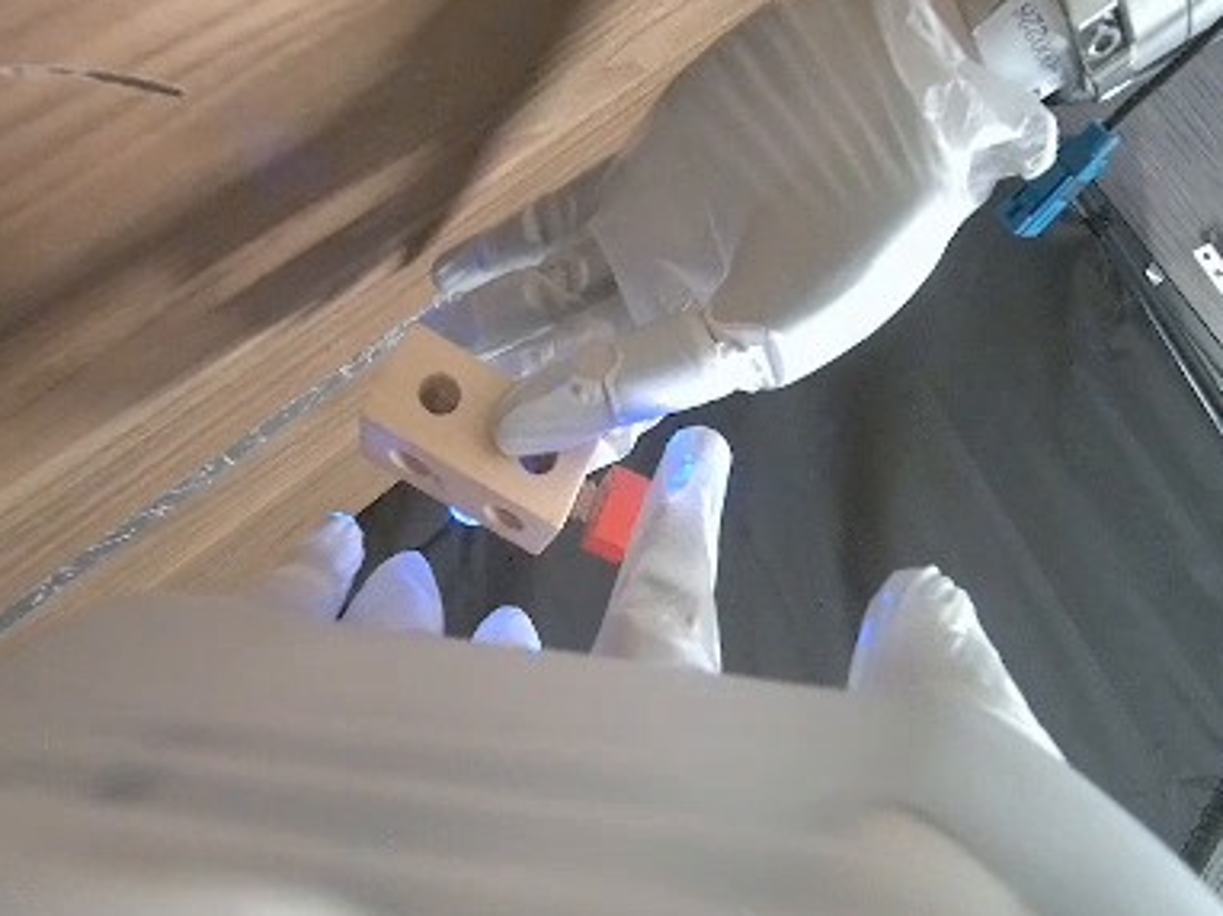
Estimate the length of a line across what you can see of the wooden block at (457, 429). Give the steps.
Physical span ~ 5.8 cm
Edges: (377, 382), (573, 496)
Apparent span = sqrt((573 - 377)**2 + (496 - 382)**2) = 227 px
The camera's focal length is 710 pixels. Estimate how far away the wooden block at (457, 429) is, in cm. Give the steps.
Distance from the camera = focal length * physical span / apparent span = 710 * 5.8 / 227 = 18.1 cm
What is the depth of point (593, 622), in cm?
62.0
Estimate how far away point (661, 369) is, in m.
0.17
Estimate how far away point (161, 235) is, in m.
0.19
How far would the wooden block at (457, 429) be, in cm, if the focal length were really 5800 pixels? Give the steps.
Distance from the camera = focal length * physical span / apparent span = 5800 * 5.8 / 227 = 148.2 cm
